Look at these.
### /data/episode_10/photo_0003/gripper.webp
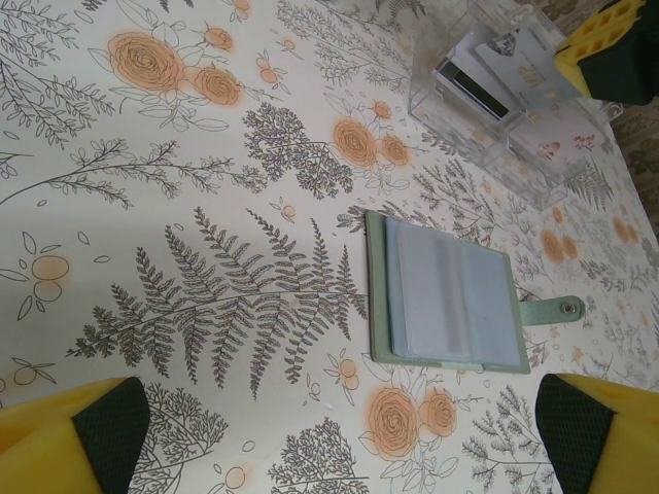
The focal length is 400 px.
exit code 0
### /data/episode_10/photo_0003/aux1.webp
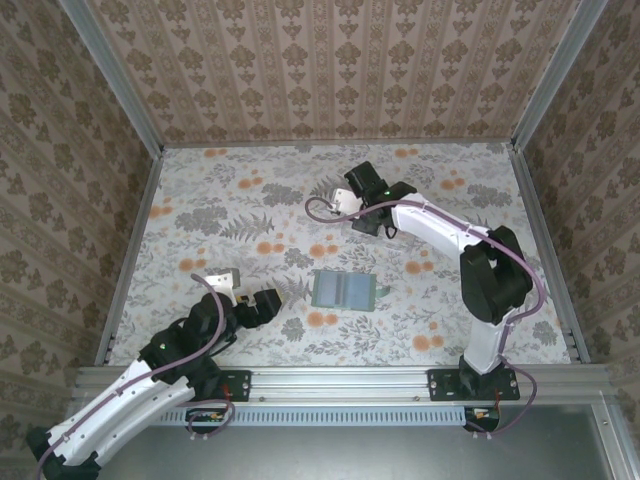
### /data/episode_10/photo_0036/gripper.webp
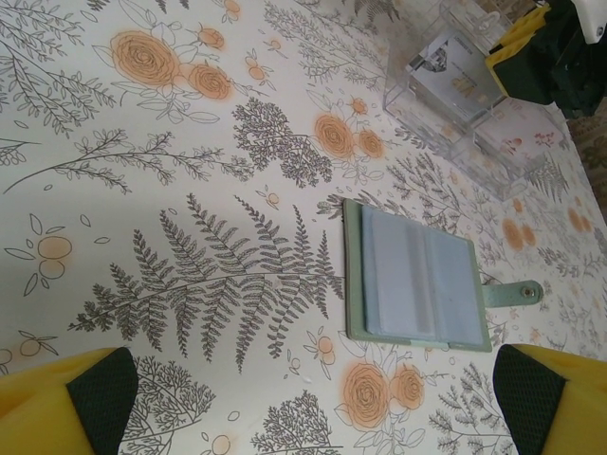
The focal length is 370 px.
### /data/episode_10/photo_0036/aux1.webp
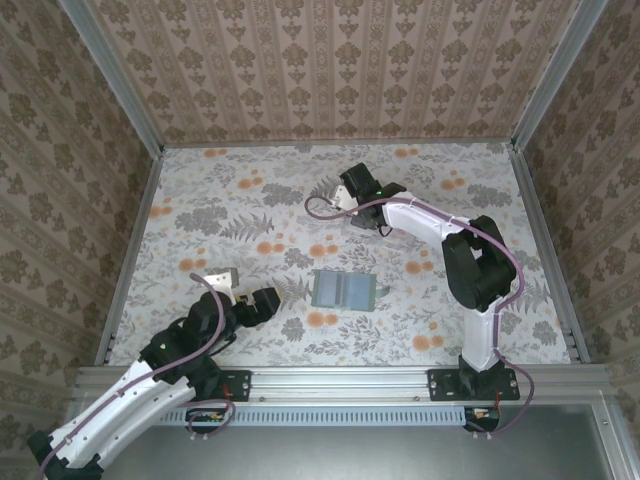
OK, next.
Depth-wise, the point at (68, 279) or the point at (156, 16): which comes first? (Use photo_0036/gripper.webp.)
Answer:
the point at (68, 279)
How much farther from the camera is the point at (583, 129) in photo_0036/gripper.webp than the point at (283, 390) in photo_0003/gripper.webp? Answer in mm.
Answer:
536 millimeters
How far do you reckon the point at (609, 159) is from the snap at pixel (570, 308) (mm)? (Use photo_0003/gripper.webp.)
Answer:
around 434 millimeters
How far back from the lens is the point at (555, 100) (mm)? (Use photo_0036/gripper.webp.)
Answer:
around 285 millimeters
